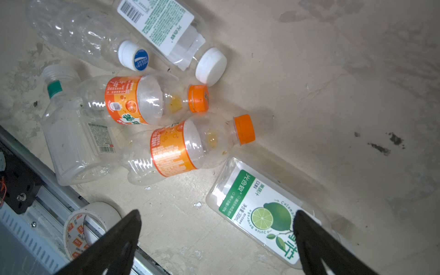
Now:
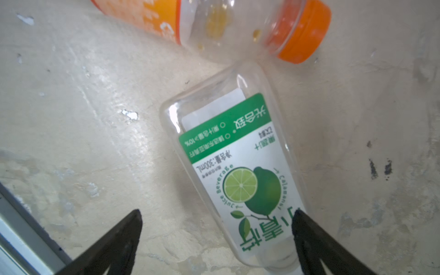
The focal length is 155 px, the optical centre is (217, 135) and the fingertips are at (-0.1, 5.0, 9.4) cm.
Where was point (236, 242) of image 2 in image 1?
[282, 255]
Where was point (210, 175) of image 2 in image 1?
[242, 221]
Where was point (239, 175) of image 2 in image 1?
[257, 213]
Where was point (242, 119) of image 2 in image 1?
[241, 186]
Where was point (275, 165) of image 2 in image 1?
[274, 197]
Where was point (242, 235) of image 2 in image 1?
[282, 248]
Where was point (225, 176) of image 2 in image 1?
[251, 217]
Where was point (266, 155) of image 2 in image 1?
[265, 195]
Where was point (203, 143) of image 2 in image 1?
[230, 207]
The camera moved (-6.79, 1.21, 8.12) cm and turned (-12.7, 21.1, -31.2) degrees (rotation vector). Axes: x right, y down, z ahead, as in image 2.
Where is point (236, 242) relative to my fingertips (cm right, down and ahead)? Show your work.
Match in image 1: (282, 255)
Lens distortion: small, but non-square pixels can throw off triangulation
Estimated depth ≈ 10.3 cm
Right of the camera ≈ 1.2 cm
Down from the camera ≈ 6.7 cm
From the fingertips = (right, down, depth) − fingertips = (1.2, 6.7, 10.3) − (-0.1, 5.0, 9.4) = (1.3, 1.7, 0.9) cm
Between the fingers? no
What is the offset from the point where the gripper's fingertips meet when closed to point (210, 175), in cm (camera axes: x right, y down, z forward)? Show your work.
Match in image 1: (242, 221)
Lens distortion: small, but non-square pixels can throw off triangulation
Estimated depth ≈ 9.2 cm
Right of the camera ≈ -0.4 cm
Down from the camera ≈ 2.2 cm
From the fingertips = (right, down, depth) − fingertips = (-0.4, 2.2, 9.2) − (-0.1, 5.0, 9.4) = (-0.3, -2.8, -0.2) cm
Between the fingers? no
